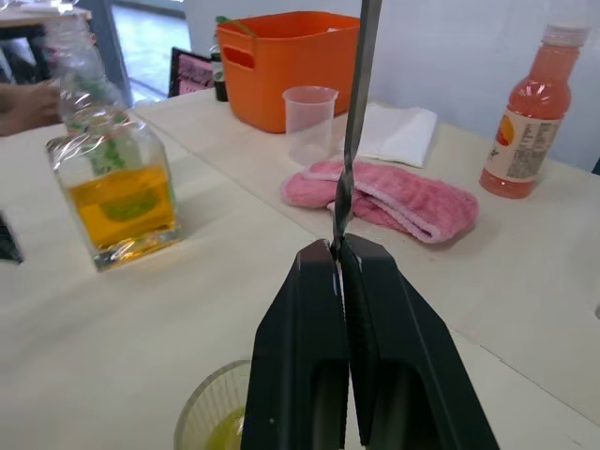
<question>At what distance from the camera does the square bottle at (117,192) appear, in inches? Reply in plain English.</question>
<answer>In this image, the depth of the square bottle at (117,192) is roughly 12.7in.</answer>
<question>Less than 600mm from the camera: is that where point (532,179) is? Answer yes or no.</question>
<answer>Yes.</answer>
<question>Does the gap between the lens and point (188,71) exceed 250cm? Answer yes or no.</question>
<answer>No.</answer>
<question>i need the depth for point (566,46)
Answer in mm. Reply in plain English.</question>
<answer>The camera is separated from point (566,46) by 379mm.</answer>
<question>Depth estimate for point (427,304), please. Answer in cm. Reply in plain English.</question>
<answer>Point (427,304) has a depth from the camera of 6.9cm.</answer>
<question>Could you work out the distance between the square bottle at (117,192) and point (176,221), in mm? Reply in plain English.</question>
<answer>Point (176,221) lies at a distance from the square bottle at (117,192) of about 67mm.</answer>
